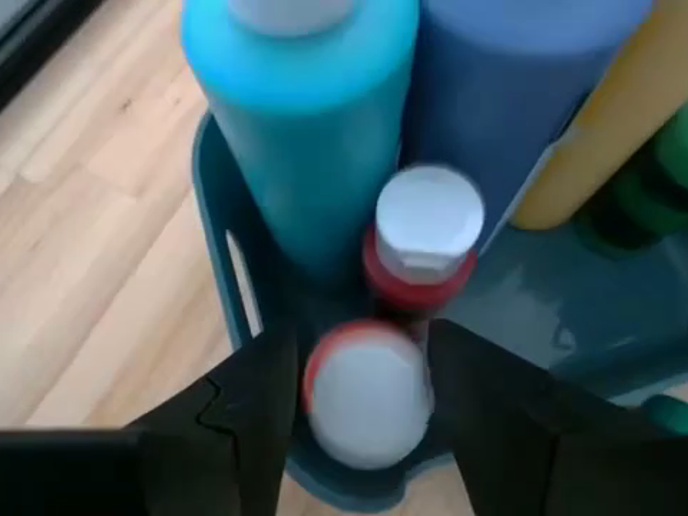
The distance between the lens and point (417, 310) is 13.2 cm.
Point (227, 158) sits 15.6 cm from the camera.
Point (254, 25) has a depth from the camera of 8.3 cm.
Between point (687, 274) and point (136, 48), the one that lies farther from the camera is point (136, 48).
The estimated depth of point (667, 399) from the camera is 17.2 cm.
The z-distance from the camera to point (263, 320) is 16.2 cm.
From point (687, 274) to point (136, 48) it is 30.9 cm.
